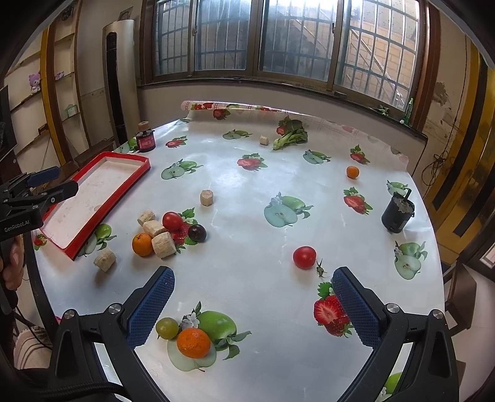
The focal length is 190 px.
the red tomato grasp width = 0.033 meters.
